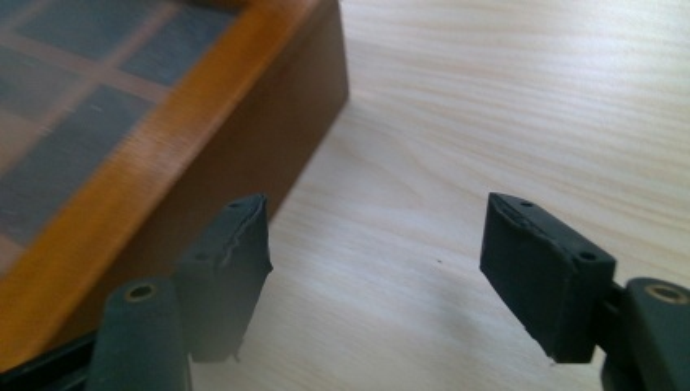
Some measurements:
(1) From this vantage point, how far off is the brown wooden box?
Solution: roughly 11.6cm
